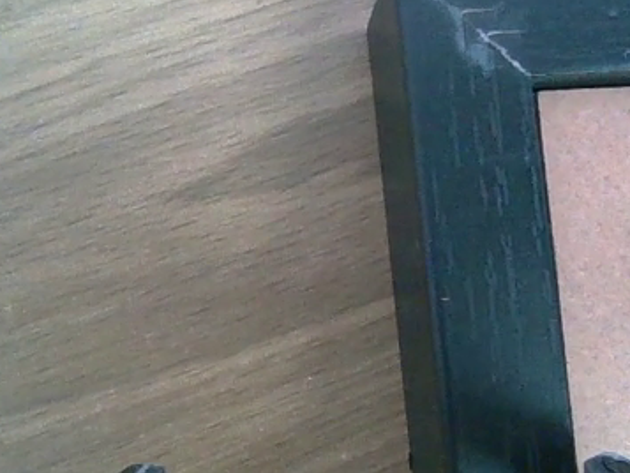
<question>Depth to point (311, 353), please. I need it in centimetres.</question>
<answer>About 11.4 cm.</answer>
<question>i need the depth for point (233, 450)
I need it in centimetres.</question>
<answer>About 11.2 cm.</answer>
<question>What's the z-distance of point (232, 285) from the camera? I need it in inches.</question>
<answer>About 4.5 in.</answer>
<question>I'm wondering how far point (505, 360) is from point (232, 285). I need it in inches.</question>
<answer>About 1.8 in.</answer>
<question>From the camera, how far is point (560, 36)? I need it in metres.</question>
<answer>About 0.096 m.</answer>
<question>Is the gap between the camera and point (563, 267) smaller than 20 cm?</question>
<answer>Yes.</answer>
